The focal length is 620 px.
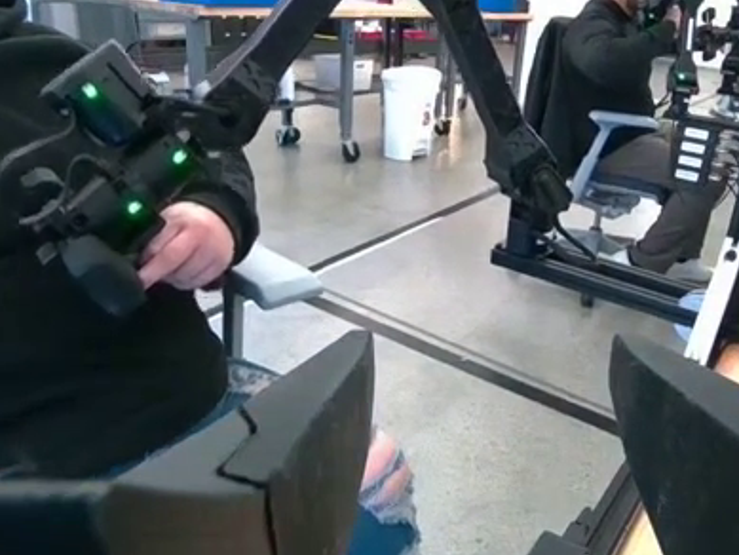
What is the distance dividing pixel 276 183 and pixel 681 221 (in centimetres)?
252.8

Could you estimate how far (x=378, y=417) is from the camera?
183.7 cm

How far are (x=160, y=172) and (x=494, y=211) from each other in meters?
3.213

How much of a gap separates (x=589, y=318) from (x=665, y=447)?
2.447 metres

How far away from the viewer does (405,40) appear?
5050 millimetres

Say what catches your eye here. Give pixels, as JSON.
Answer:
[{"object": "table", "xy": [377, 12]}]

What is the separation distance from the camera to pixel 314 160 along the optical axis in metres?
4.389

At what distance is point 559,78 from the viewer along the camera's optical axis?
2.100m

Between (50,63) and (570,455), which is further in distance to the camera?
(570,455)

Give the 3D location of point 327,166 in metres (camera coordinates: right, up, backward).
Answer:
(-0.271, 0.760, -4.249)

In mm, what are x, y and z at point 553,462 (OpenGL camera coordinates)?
(505, -506, -1655)

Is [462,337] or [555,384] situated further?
[462,337]

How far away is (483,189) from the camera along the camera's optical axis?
12.840ft

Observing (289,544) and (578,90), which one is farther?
(578,90)

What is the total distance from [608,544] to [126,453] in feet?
1.323

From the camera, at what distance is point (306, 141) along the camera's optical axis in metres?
4.879

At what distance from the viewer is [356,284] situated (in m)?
2.674

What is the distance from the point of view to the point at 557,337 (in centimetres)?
225.6
